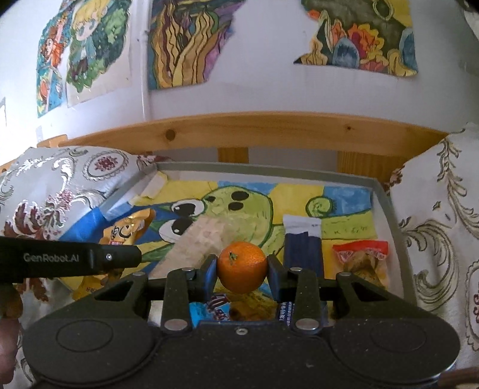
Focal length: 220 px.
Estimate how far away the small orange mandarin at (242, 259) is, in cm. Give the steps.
Real size ≈ 3.1 cm
Edge pixels: (242, 241), (242, 293)
Apparent size = 293 - 241 = 52 px
Depth = focal length × real size / apparent size = 220 × 3.1 / 52 = 13.1 cm
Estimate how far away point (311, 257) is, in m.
0.195
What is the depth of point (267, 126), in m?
0.315
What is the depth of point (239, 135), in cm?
33.1
